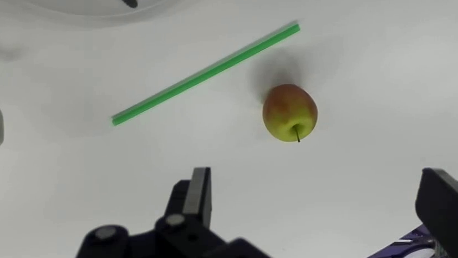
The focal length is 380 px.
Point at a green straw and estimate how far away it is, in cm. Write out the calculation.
Location: (291, 28)
Endpoints: (112, 122), (298, 25)
Span in pixels = sqrt((298 - 112)^2 + (122 - 25)^2) = 210 px
Physical span ≈ 25.1 cm
Depth = focal length * physical span / span in pixels = 380 * 25.1 / 210 = 45.4 cm
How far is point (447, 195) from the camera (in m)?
0.138
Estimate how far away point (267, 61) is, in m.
0.456
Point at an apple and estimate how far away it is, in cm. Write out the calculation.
Location: (289, 106)
Endpoints: (290, 84), (290, 141)
Span in pixels = 141 - 84 = 57 px
Physical span ≈ 6.9 cm
Depth = focal length * physical span / span in pixels = 380 * 6.9 / 57 = 46.0 cm
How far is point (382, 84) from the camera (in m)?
0.522
